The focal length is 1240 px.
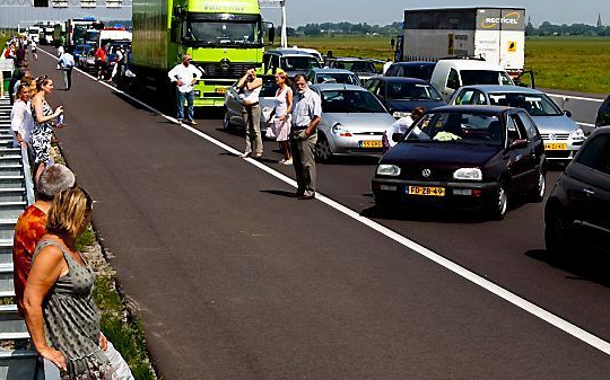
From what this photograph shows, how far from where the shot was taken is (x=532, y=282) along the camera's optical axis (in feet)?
40.0

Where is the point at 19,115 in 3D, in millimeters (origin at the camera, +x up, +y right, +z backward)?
(912, -3488, -15346)

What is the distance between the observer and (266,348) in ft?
31.0

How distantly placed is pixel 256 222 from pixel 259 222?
0.10 feet

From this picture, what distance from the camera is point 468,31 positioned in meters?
48.0

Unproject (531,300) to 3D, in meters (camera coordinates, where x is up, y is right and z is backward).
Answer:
(-1.01, 2.07, -11.26)

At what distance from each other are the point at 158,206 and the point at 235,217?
1.52 m

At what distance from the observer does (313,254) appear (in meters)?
13.8

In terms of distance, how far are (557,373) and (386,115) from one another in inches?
657

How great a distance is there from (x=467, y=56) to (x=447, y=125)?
3004 cm

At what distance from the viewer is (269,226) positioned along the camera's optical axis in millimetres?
15944

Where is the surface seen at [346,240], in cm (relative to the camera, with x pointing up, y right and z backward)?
(-61, 49, -1484)

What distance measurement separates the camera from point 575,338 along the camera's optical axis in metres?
9.76

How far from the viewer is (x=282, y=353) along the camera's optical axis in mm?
9298

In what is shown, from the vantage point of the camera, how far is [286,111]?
23.1m

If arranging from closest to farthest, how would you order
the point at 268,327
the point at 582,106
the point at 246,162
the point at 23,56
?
the point at 268,327, the point at 246,162, the point at 582,106, the point at 23,56

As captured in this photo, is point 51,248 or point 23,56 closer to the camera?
point 51,248

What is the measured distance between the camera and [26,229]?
657 centimetres

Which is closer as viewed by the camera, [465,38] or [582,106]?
[582,106]

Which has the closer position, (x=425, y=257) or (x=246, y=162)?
(x=425, y=257)

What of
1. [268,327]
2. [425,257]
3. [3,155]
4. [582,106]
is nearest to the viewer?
[268,327]

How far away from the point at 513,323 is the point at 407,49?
4677cm

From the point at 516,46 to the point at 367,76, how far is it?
30.4 feet
